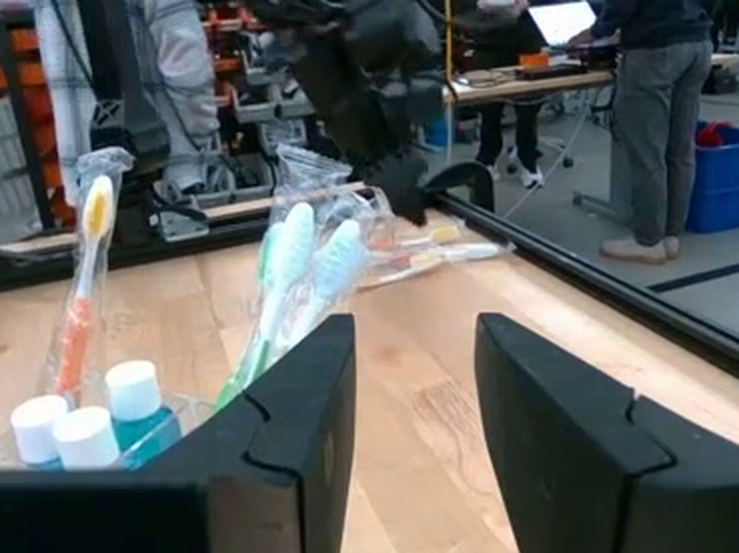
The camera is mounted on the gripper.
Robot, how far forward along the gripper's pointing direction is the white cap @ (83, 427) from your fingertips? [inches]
The along-axis distance from the fingertips to the white cap @ (83, 427) works out to 5 in.
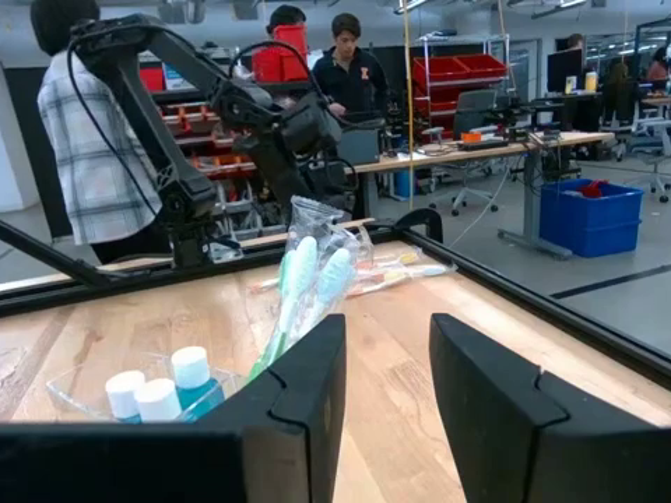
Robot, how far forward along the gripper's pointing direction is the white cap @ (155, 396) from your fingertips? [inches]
The along-axis distance from the fingertips to the white cap @ (155, 396) works out to 4 in.
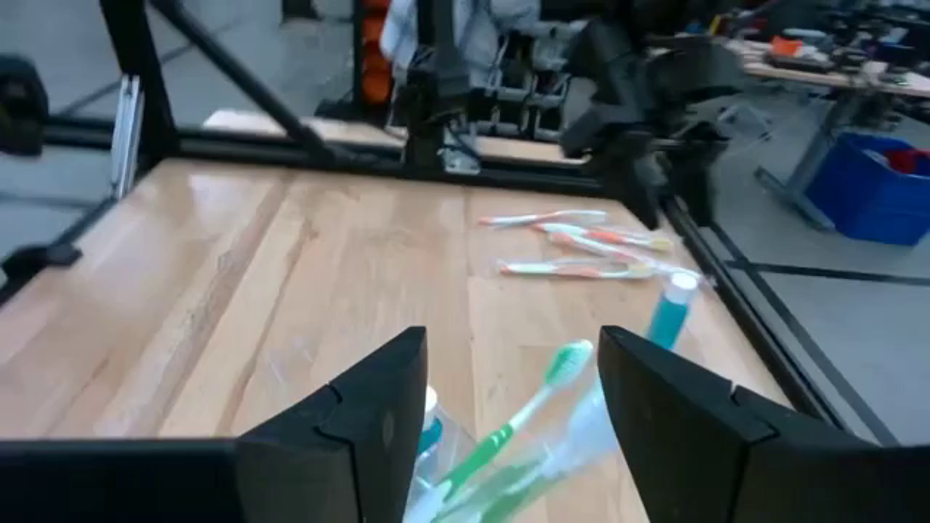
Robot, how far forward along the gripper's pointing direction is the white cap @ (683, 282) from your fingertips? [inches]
The along-axis distance from the fingertips to the white cap @ (683, 282) works out to 11 in.
